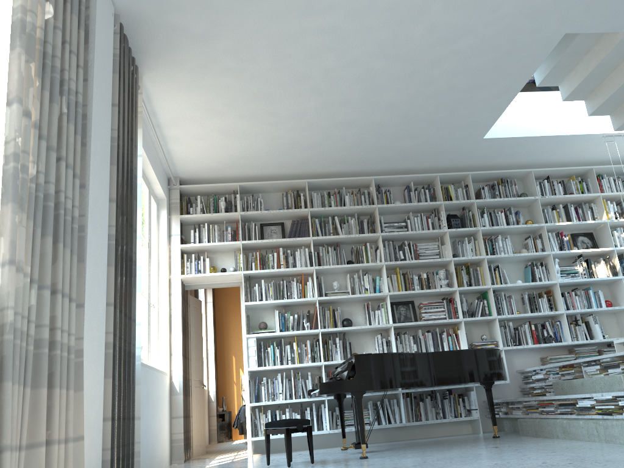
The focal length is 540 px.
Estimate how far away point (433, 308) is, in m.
6.518
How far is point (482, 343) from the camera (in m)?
6.386
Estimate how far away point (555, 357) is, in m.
6.470
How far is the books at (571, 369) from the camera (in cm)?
548.2
